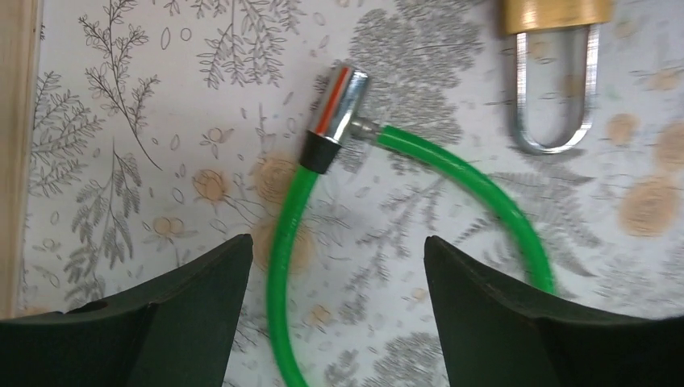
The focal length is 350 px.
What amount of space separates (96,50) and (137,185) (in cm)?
7.6

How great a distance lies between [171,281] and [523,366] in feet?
0.28

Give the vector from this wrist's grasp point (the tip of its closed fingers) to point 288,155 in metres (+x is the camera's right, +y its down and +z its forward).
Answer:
(-0.030, -0.043, 0.053)

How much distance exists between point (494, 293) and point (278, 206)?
145mm

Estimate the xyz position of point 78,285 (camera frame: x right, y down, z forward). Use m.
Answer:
(-0.162, 0.054, 0.209)

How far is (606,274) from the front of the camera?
23.0 centimetres

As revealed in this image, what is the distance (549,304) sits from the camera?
7.7 centimetres

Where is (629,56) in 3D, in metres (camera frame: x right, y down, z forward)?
(0.170, -0.084, 0.203)

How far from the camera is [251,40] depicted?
0.19 metres

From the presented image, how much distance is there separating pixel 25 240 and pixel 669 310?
16.51 inches

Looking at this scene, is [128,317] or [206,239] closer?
[128,317]

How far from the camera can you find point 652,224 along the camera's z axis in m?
0.23

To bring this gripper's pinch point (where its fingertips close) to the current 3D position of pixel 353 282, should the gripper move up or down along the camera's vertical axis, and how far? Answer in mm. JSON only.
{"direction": "down", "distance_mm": 35}

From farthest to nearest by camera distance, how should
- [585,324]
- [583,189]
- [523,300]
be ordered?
[583,189], [523,300], [585,324]

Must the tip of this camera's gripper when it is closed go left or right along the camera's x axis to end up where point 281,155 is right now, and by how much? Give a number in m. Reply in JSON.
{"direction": "left", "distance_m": 0.034}

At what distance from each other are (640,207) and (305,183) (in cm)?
21.6

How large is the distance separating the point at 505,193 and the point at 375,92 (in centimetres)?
9.8

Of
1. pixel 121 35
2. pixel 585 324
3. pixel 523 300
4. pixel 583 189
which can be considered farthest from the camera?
pixel 583 189

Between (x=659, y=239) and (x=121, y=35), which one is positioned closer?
(x=121, y=35)

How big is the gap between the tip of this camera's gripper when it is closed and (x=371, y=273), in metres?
0.08

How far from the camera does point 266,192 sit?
0.21 m

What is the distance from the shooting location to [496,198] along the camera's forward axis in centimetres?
20.5

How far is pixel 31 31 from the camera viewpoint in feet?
0.58

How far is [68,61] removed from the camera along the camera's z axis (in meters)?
0.18

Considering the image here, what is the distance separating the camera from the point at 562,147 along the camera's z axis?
8.17 inches

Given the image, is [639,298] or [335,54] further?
[639,298]

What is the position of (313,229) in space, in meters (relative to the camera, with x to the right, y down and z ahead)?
(-0.018, 0.020, 0.212)
